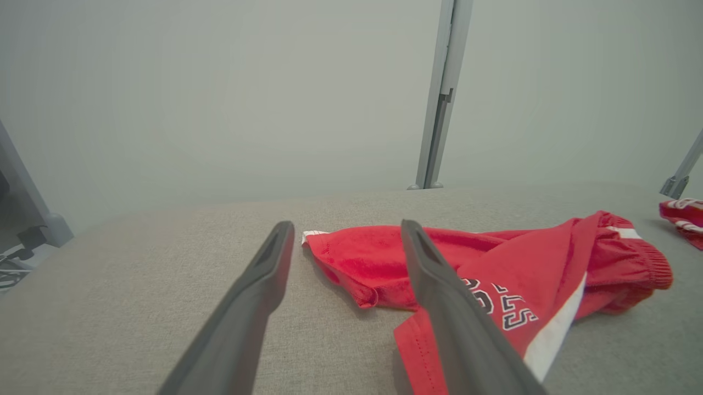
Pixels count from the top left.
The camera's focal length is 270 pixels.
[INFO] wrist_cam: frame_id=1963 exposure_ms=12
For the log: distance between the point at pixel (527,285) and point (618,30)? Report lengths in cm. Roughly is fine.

90

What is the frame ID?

1963

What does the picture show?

A crumpled red garment with white lettering and trim lies in front of a gripper's two dark fingers, with metal posts and a pale backdrop behind.

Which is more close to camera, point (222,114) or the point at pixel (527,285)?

point at pixel (527,285)

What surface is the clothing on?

It is on a plain, greyish-beige surface that looks like fabric.

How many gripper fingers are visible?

Two gripper fingers are visible.

